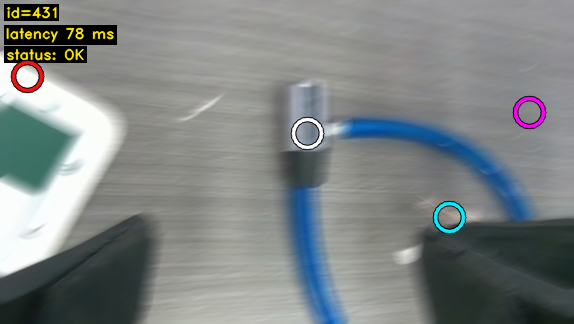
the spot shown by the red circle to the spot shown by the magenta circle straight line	341 mm
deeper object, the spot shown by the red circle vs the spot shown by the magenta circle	the spot shown by the magenta circle
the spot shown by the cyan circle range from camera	300 mm
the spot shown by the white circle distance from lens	249 mm
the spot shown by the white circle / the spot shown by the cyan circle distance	129 mm
